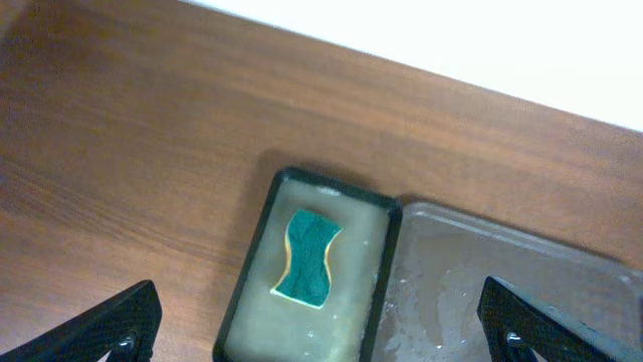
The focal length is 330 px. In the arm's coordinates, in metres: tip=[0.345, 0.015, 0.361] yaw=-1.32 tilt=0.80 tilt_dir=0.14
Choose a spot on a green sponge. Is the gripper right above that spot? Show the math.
Green sponge: at (302, 286)
Spot straight below the gripper: (290, 296)
Error right in the picture ~ 0.015 m
Error up in the picture ~ 0.014 m
Picture right, in the arm's axes = (cos(yaw), sin(yaw)) = (cos(-1.32), sin(-1.32)) = (0.248, -0.969)
Picture up, in the arm's axes = (-sin(yaw), cos(yaw)) = (0.969, 0.248)
Move = error right * picture right + error up * picture up = 0.015 * (0.248, -0.969) + 0.014 * (0.969, 0.248) = (0.017, -0.011) m
Target = tip + move = (0.345, 0.015) + (0.017, -0.011) = (0.362, 0.004) m
Distance to move = sqrt(0.017**2 + (-0.011)**2) = 0.02025 m
Lined up (within 0.02 m)? 0.02025 >= 0.02, so no
